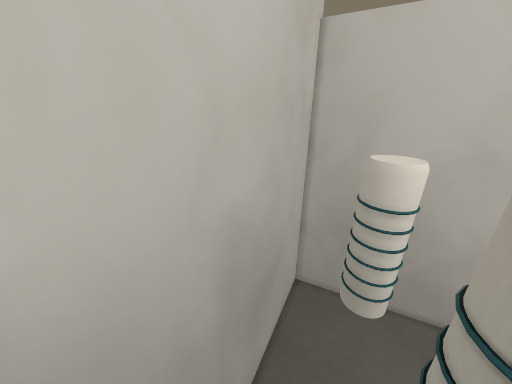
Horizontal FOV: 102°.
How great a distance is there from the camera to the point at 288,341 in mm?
1132

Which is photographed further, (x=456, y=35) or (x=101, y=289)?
(x=456, y=35)

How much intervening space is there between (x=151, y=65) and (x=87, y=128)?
119mm

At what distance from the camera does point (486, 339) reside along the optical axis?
124 millimetres

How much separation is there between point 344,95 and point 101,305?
1215 mm

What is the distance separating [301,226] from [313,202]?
198mm

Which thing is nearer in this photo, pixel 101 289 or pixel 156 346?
pixel 101 289

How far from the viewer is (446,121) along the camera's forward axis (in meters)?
0.93

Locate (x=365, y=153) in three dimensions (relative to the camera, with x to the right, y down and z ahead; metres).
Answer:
(0.583, -0.205, 1.107)

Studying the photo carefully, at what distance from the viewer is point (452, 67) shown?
87.0cm

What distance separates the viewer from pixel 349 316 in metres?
1.28

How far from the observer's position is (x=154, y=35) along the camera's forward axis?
269 millimetres

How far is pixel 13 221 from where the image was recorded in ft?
0.59

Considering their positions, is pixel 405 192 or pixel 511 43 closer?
pixel 405 192

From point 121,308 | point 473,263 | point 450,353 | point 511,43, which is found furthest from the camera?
point 473,263

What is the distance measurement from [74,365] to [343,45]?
4.423ft

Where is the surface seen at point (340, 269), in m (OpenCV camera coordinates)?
(0.562, 0.515, 1.382)

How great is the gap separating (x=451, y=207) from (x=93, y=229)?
1.39m

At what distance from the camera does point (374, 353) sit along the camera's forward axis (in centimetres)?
108.0

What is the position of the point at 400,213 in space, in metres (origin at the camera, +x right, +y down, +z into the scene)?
(0.251, 0.037, 0.361)

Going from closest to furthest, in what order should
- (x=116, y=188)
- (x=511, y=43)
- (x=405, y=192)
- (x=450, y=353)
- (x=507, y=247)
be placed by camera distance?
(x=507, y=247)
(x=450, y=353)
(x=116, y=188)
(x=405, y=192)
(x=511, y=43)

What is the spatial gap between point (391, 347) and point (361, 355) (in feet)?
0.60

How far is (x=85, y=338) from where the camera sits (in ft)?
0.83
